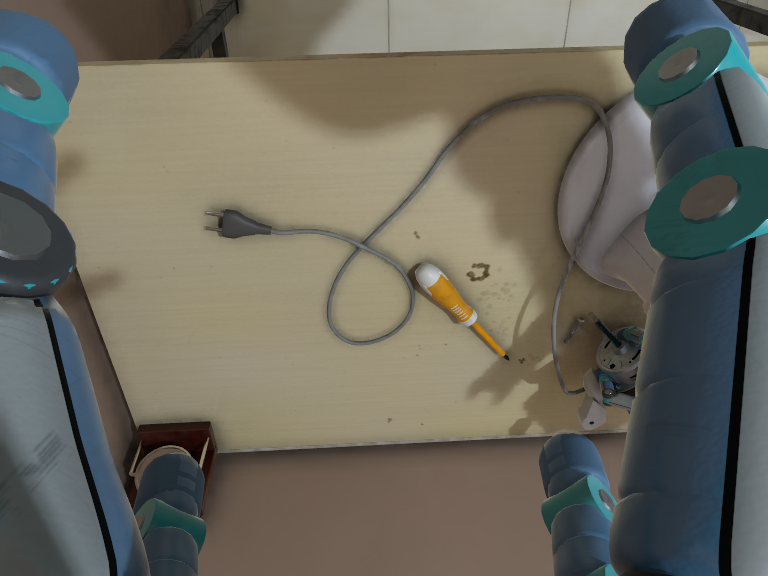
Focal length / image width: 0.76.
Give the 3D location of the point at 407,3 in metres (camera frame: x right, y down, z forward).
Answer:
(0.051, -0.616, 1.275)

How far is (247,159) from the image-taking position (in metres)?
0.615

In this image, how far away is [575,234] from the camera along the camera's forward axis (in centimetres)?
66.4

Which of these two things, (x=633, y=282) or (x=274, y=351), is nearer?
(x=633, y=282)

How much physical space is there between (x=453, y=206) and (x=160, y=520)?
561 mm

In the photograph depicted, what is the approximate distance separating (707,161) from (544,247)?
0.649m

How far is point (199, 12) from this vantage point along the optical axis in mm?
1264

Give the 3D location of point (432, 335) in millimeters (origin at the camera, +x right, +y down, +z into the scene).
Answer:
(63, 62, 763)

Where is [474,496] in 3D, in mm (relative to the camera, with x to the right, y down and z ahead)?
(125, 288, 814)

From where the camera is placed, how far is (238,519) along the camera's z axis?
0.791 m

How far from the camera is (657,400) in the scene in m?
0.052

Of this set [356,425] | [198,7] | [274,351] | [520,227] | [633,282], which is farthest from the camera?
[198,7]

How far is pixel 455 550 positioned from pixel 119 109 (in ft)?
2.104

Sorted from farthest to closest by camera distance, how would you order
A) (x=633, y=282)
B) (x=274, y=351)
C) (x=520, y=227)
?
(x=274, y=351), (x=520, y=227), (x=633, y=282)

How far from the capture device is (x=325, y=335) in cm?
75.4

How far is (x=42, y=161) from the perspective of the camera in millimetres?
72

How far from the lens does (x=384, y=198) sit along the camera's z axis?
64.8 cm

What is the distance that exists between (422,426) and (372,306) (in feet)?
0.760

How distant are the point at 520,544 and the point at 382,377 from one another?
0.276 metres

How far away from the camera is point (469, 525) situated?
778 millimetres

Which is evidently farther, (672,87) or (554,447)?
(554,447)

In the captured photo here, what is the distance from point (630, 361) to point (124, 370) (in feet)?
2.076

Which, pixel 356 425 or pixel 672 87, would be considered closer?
pixel 672 87
